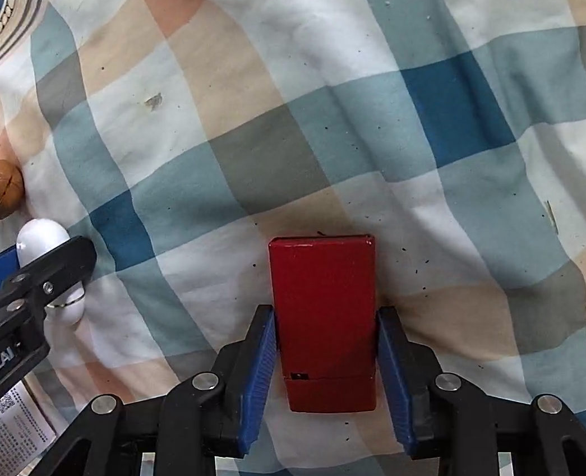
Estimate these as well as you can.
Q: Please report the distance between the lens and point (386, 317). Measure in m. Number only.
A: 0.111
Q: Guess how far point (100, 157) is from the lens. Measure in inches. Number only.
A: 5.2
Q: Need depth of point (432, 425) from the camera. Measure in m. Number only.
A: 0.062
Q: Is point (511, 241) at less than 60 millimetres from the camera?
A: nope
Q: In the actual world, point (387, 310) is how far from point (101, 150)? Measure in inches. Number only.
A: 5.2
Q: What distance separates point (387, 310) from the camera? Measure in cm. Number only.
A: 11.5
